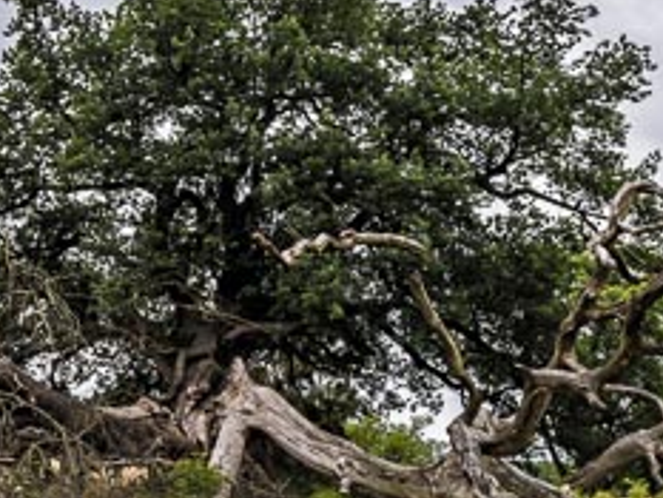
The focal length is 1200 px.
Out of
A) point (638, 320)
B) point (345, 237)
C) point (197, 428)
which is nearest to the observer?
point (638, 320)

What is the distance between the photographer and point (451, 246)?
609 inches

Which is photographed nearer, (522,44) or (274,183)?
(274,183)

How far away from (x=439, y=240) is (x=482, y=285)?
37.1 inches

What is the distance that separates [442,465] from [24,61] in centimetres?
890

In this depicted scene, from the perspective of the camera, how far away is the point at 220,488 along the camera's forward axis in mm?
11810

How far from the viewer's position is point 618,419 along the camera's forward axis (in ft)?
62.3

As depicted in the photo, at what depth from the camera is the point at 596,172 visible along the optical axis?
16.5 meters

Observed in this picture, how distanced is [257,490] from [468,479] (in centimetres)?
254

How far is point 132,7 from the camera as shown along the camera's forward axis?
53.0 feet

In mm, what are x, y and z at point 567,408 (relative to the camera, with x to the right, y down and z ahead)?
(3658, 2474, 18489)

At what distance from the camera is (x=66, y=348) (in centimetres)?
1238

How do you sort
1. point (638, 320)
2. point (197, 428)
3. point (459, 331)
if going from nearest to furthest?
point (638, 320) → point (197, 428) → point (459, 331)

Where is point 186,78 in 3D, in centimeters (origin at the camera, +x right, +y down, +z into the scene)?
(-189, -221, 1579)

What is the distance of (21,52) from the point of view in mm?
16905

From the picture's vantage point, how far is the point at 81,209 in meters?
15.4

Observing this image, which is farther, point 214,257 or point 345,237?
point 214,257

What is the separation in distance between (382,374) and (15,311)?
6.61 meters

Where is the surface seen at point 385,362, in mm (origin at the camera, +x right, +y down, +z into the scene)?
(787, 1668, 17459)

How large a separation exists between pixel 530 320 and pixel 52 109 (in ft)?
23.7

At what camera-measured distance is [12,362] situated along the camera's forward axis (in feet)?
39.6

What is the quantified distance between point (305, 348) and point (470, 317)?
9.02 ft

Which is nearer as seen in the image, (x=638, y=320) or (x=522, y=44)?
(x=638, y=320)
